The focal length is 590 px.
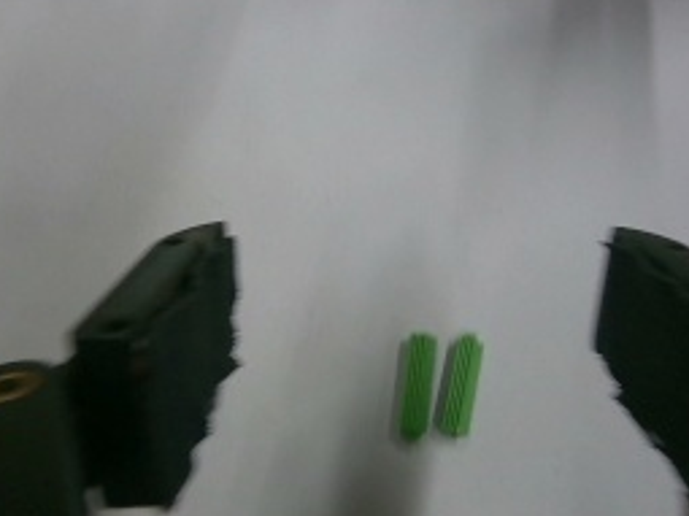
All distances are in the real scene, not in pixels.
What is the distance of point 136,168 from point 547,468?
0.429 ft

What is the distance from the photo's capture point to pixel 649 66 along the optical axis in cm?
20.6

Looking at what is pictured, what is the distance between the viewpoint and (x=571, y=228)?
0.173 m

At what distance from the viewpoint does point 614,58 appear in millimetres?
205

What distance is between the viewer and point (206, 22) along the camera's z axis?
180mm

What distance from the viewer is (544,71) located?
7.73 inches

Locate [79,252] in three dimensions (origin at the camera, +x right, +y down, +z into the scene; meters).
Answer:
(-0.065, -0.001, 0.146)

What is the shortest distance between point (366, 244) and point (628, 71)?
0.121m

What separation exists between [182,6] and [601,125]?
140 mm

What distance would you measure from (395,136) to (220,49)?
0.059 meters

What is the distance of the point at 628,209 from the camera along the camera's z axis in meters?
0.180

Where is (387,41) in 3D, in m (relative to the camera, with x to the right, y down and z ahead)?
(0.014, -0.071, 0.190)

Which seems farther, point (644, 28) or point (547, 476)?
point (644, 28)

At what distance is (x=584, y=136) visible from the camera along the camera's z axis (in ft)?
0.617

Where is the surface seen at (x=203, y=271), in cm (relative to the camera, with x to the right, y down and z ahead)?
(-2.0, 0.2, 8.4)

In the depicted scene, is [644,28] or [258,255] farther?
[644,28]

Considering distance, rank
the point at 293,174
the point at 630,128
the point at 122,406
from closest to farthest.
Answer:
the point at 122,406
the point at 293,174
the point at 630,128

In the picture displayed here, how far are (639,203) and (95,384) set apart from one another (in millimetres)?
169

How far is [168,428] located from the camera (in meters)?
0.072

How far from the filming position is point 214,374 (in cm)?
8.7

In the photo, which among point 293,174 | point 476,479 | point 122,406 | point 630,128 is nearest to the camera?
point 122,406

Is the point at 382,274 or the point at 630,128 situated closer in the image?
the point at 382,274

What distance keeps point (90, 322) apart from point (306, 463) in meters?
0.080
